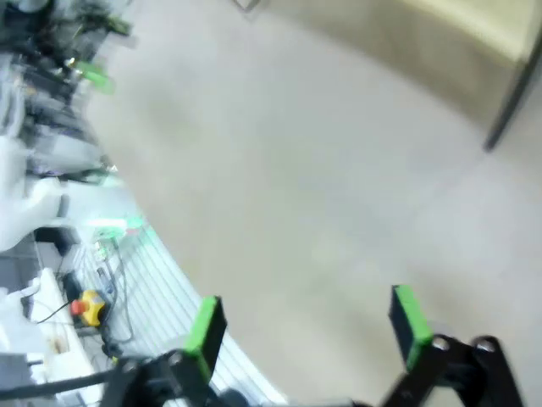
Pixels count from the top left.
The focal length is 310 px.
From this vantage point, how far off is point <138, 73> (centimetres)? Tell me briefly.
Looking through the camera, point <138, 73> is about 52.3 cm away.
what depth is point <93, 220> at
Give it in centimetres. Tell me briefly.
Point <93, 220> has a depth from the camera of 61.5 cm.
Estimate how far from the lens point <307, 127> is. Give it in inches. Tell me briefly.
Point <307, 127> sits 13.1 in from the camera.
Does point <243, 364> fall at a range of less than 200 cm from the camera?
yes
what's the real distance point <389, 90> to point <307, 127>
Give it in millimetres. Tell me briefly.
Point <307, 127> lies at a distance from point <389, 90> of about 100 mm.
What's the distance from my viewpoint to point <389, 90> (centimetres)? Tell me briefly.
From where the picture was taken, point <389, 90> is about 28.6 cm away.
